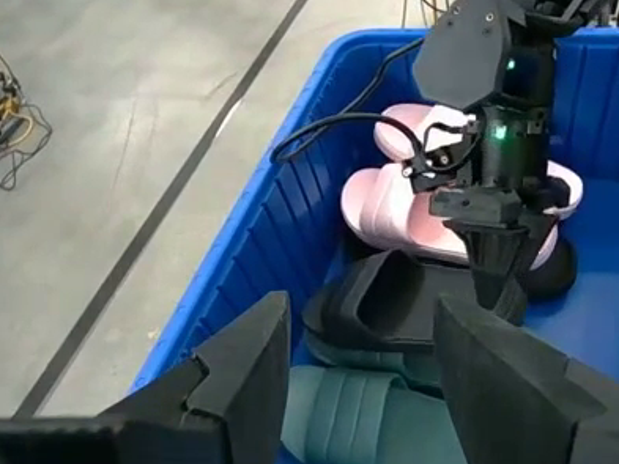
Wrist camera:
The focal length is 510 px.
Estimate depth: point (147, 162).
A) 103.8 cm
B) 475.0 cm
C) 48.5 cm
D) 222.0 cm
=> D
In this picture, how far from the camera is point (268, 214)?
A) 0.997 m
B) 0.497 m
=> B
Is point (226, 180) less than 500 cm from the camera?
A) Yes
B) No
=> A
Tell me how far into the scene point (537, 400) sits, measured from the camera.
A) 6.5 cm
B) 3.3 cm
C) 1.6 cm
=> A
